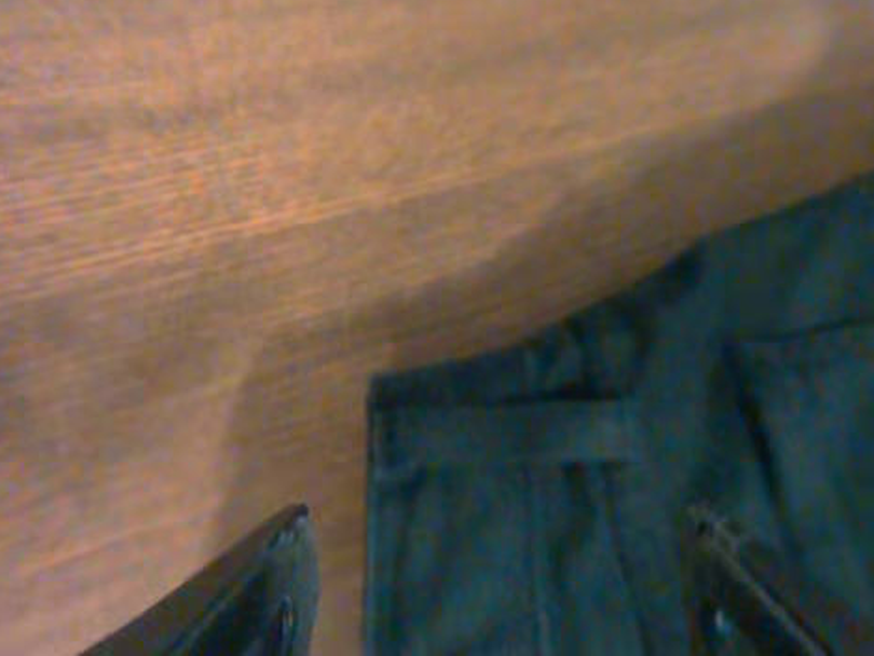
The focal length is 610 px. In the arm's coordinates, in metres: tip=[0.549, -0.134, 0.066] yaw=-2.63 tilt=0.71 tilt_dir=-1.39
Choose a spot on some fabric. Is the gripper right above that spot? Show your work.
Fabric: at (830, 382)
Spot straight below the gripper: (430, 499)
Error right in the picture ~ 0.120 m
Error up in the picture ~ 0.034 m
Picture right, in the arm's axes = (cos(yaw), sin(yaw)) = (cos(-2.63), sin(-2.63)) = (-0.872, -0.490)
Picture up, in the arm's axes = (-sin(yaw), cos(yaw)) = (0.490, -0.872)
Move = error right * picture right + error up * picture up = 0.120 * (-0.872, -0.490) + 0.034 * (0.490, -0.872) = (-0.088, -0.088) m
Goal = tip + move = (0.549, -0.134) + (-0.088, -0.088) = (0.461, -0.222) m
Distance to move = sqrt((-0.088)**2 + (-0.088)**2) = 0.124 m
Lined up (within 0.02 m)? 0.124 >= 0.02, so no
